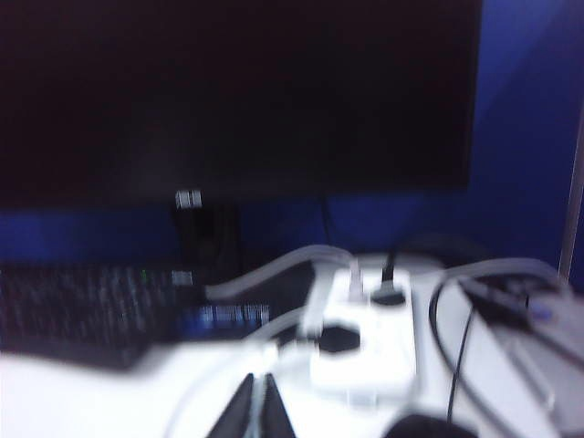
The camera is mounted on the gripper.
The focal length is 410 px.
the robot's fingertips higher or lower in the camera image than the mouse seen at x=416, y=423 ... higher
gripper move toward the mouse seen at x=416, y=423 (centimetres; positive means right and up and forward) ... +9, -19, +11
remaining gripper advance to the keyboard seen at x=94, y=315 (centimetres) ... 27
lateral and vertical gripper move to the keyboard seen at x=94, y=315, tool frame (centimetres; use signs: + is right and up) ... -22, -25
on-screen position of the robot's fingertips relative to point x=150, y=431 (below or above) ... above
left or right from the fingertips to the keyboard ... left
